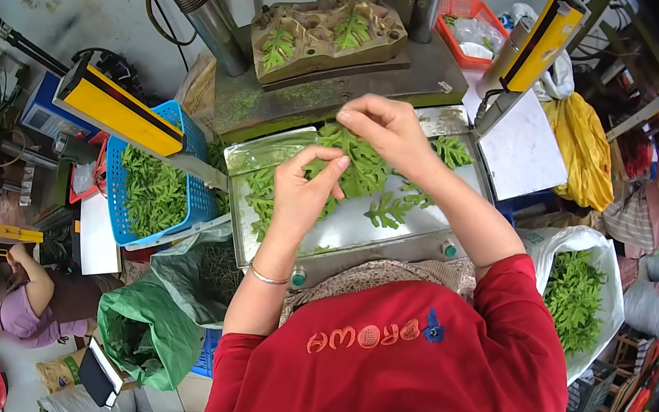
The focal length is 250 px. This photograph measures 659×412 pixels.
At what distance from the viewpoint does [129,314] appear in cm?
52.0

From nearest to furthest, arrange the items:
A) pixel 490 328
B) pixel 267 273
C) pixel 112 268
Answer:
pixel 490 328 → pixel 267 273 → pixel 112 268

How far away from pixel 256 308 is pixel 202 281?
63.1cm

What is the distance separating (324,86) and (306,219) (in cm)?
26.0

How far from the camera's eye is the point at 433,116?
46.1 cm

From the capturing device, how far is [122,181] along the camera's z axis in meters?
0.568

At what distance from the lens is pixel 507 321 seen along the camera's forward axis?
0.196 m

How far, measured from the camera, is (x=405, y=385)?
0.542 ft

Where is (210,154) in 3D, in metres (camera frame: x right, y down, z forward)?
(-0.385, -0.171, 0.749)

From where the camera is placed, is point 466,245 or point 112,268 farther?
point 112,268

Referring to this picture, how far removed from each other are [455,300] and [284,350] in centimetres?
19.9

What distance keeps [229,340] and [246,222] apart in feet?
0.816

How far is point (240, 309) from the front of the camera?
1.005 ft

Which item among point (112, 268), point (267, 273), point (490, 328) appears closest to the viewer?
point (490, 328)

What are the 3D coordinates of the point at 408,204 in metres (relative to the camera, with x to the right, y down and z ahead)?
(0.148, -0.004, 0.462)

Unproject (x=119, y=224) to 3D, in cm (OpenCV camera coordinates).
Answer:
(-58.3, 4.4, 52.7)

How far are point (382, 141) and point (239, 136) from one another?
0.939 ft

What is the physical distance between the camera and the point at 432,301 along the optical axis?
256 millimetres

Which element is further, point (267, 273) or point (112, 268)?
point (112, 268)

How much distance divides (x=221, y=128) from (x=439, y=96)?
39.2 centimetres

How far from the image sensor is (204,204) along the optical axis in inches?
23.79

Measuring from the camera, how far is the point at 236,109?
41.1cm
